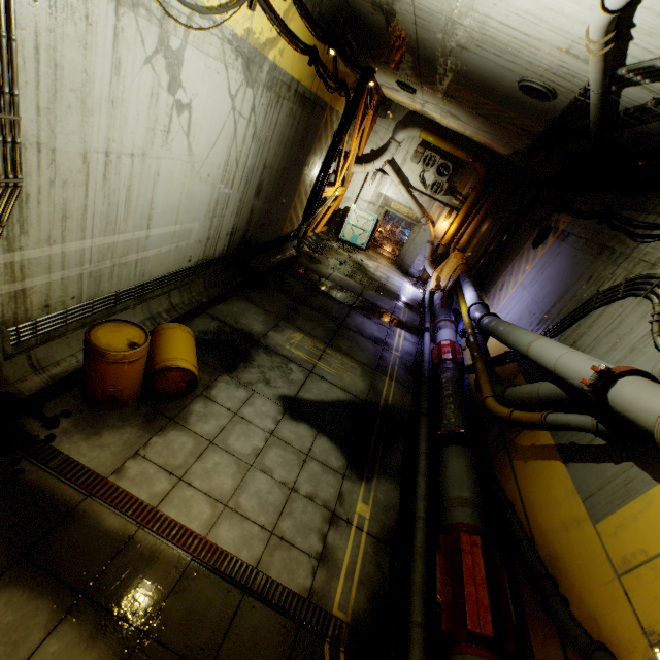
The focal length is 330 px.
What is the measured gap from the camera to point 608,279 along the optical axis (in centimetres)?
677

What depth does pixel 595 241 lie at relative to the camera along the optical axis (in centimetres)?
795

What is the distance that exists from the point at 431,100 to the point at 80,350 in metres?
13.9

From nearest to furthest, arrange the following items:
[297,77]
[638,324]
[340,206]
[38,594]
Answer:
[38,594] < [638,324] < [297,77] < [340,206]

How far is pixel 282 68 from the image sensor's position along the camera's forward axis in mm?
7129

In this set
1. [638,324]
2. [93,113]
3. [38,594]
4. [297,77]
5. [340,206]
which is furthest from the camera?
[340,206]

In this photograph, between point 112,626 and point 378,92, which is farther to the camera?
point 378,92

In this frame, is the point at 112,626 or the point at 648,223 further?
the point at 648,223

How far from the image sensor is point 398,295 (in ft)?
50.3

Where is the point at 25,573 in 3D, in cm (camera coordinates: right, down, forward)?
(-307, 246, 333)

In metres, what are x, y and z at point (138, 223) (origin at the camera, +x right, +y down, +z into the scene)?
(-3.24, -1.81, 5.58)

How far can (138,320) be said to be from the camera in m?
6.74

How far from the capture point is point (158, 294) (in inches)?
281

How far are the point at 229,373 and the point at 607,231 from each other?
9.16 meters

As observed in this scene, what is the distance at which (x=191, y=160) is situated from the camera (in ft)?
19.6

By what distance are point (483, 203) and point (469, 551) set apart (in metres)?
15.9

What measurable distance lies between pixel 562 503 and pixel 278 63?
9677 mm

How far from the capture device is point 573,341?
680 cm

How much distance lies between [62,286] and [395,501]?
21.0 ft

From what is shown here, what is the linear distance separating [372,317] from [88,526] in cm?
975

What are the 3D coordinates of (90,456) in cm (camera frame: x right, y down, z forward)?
(-323, 170, 445)

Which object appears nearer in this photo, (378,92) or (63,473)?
(63,473)

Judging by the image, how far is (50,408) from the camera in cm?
473
